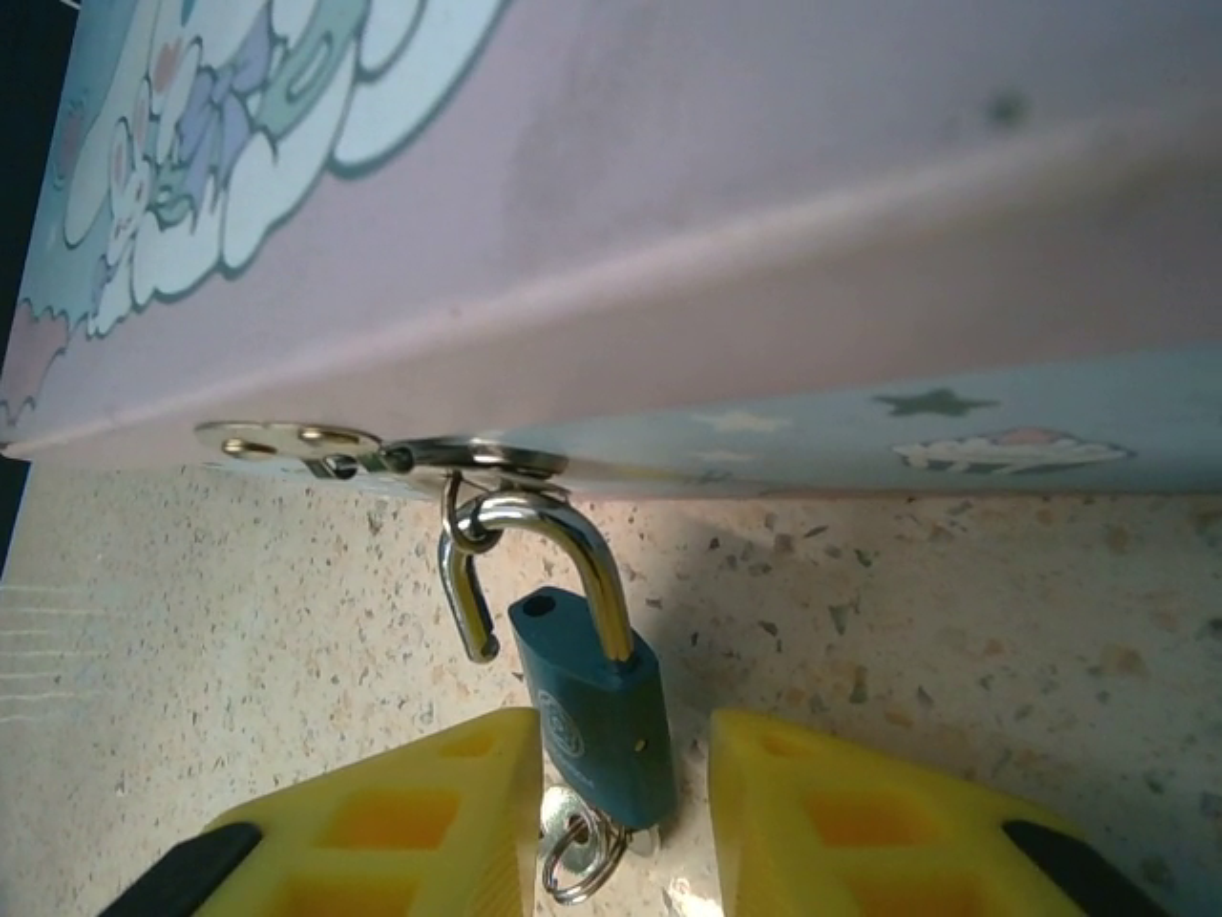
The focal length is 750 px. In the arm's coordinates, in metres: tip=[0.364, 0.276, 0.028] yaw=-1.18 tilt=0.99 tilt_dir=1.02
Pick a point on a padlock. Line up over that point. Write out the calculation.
Padlock: at (596, 721)
Where the gripper would land: (624, 743)
Error right in the picture ≈ -0.002 m
Error up in the picture ≈ 0.002 m
Picture right, in the arm's axes = (cos(yaw), sin(yaw)) = (cos(-1.18), sin(-1.18)) = (0.381, -0.925)
Picture up, in the arm's axes = (-sin(yaw), cos(yaw)) = (0.925, 0.381)
Move = error right * picture right + error up * picture up = -0.002 * (0.381, -0.925) + 0.002 * (0.925, 0.381) = (0.001, 0.003) m
Target = tip + move = (0.364, 0.276) + (0.001, 0.003) = (0.365, 0.279) m
Distance to move = sqrt(0.001^2 + 0.003^2) = 0.003 m
Lined up before the move (within 0.02 m)? 0.003 < 0.02, so yes
